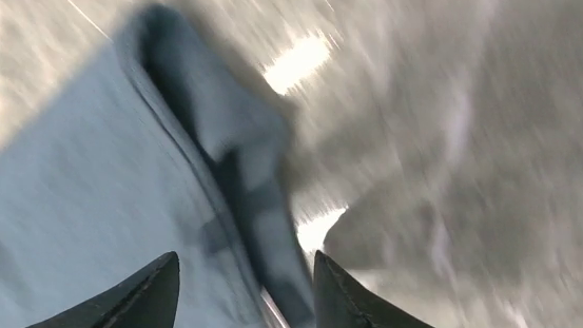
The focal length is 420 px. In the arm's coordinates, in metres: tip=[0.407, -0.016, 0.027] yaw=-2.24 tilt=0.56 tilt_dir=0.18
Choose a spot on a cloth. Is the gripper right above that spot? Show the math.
Cloth: at (151, 158)
Spot straight below the gripper: (255, 250)
Offset right in the picture ≈ -0.037 m
Offset up in the picture ≈ 0.034 m
Picture right, in the arm's axes = (cos(yaw), sin(yaw)) = (cos(-2.24), sin(-2.24)) = (-0.620, -0.784)
Picture up, in the arm's axes = (-sin(yaw), cos(yaw)) = (0.784, -0.620)
Move = offset right × picture right + offset up × picture up = -0.037 × (-0.620, -0.784) + 0.034 × (0.784, -0.620) = (0.050, 0.008) m
Goal = tip + move = (0.407, -0.016) + (0.050, 0.008) = (0.457, -0.008) m
Length of the move = √(0.050² + 0.008²) = 0.051 m
Lined up (within 0.02 m)? 0.051 ≥ 0.02, so no
